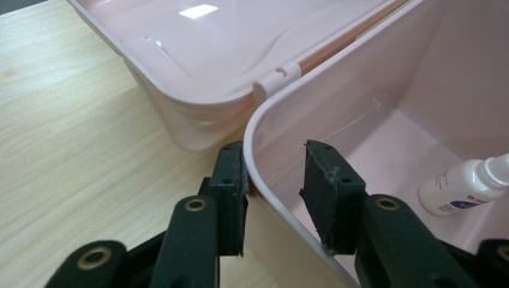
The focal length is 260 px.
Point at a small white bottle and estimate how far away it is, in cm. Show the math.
Pixel: (462, 183)
Endpoints: (459, 164), (473, 205)
Apparent span = √((473 - 459)² + (205 - 164)²) = 43 px
Real span ≈ 3.0 cm
Depth = focal length × real span / apparent span = 260 × 3.0 / 43 = 18.1 cm
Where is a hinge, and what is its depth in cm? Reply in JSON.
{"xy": [277, 76], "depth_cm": 8.4}
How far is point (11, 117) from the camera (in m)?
0.22
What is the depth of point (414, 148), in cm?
24.6
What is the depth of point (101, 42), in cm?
26.8
